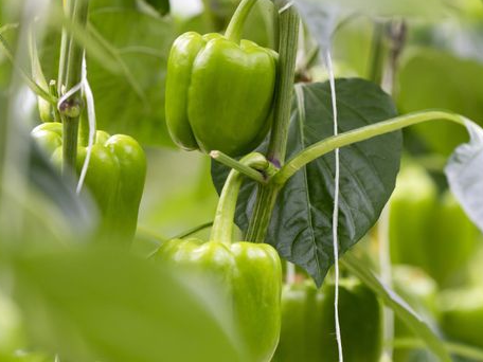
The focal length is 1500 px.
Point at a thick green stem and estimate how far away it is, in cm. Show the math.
Position in the image: (358, 138)
Edge pixels: (271, 180), (462, 116)
Apparent size = sqrt((462 - 271)^2 + (180 - 116)^2) = 201 px
True size: about 13.4 cm
Distance from the camera = focal length * true size / apparent size = 1500 * 13.4 / 201 = 100.0 cm
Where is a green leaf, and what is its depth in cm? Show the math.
Position in the image: (318, 176)
Edge pixels: (292, 260), (369, 83)
Apparent size = sqrt((369 - 292)^2 + (260 - 83)^2) = 193 px
True size: about 13.6 cm
Distance from the camera = focal length * true size / apparent size = 1500 * 13.6 / 193 = 105.7 cm
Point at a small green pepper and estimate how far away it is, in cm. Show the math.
Position in the image: (106, 175)
Edge pixels: (59, 123), (137, 221)
Apparent size = sqrt((137 - 59)^2 + (221 - 123)^2) = 125 px
True size: about 8.1 cm
Distance from the camera = focal length * true size / apparent size = 1500 * 8.1 / 125 = 97.2 cm
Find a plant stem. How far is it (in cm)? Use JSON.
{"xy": [72, 43], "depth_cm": 96.9}
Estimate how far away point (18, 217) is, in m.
0.697
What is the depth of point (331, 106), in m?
1.107
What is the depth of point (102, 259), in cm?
67.8
